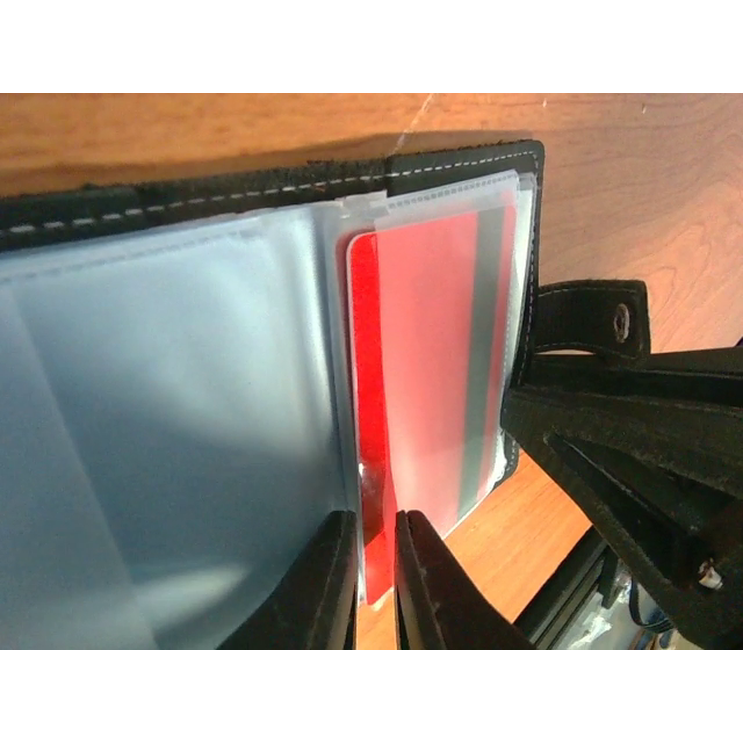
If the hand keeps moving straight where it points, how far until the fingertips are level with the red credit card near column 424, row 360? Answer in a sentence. It's 1.7 centimeters.
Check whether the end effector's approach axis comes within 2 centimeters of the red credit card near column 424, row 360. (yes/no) No
